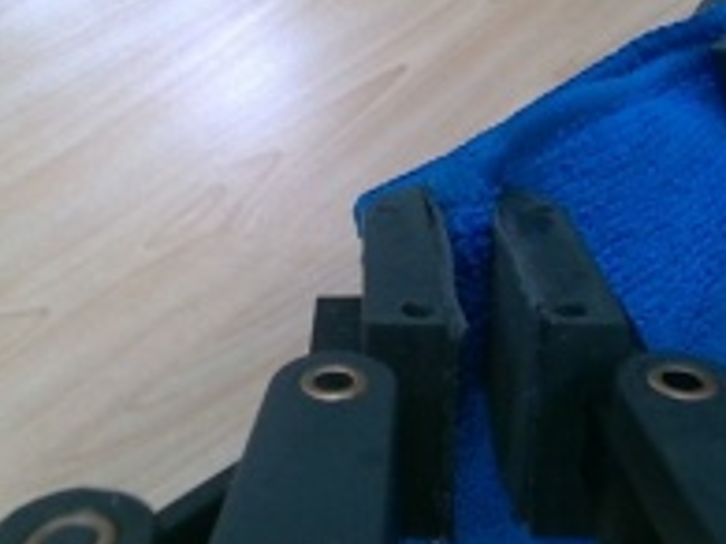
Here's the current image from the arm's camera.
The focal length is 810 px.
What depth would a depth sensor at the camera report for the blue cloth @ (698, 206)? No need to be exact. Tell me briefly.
Somewhere near 128 mm.

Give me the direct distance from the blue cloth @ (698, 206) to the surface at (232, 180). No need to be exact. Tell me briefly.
roughly 195 mm

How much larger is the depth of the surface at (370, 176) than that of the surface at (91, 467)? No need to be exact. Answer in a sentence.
That's about 69 mm.

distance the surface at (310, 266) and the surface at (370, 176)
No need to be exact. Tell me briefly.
Around 47 mm.

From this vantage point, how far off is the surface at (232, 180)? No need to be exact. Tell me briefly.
294 mm.

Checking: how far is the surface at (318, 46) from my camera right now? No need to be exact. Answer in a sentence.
The depth is 347 mm.

